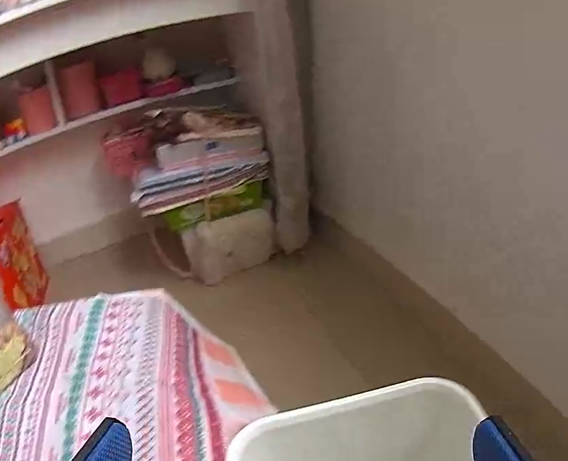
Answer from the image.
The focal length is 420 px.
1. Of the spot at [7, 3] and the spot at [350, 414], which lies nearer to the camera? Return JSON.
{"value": "spot at [350, 414]"}
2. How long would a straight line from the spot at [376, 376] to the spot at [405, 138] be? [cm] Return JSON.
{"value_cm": 42.6}
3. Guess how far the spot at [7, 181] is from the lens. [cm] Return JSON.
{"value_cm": 109.0}
